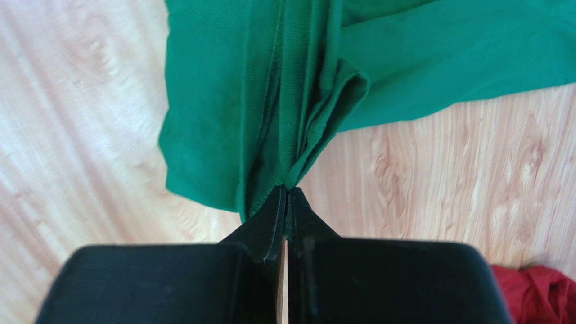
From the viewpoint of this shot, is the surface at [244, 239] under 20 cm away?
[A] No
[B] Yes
[B]

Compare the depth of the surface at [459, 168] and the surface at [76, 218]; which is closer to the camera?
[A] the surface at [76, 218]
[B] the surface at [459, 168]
[A]

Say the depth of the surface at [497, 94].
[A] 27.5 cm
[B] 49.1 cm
[A]

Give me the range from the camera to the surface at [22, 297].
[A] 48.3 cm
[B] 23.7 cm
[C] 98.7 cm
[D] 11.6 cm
[B]

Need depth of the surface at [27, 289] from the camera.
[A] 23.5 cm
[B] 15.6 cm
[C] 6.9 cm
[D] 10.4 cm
[A]

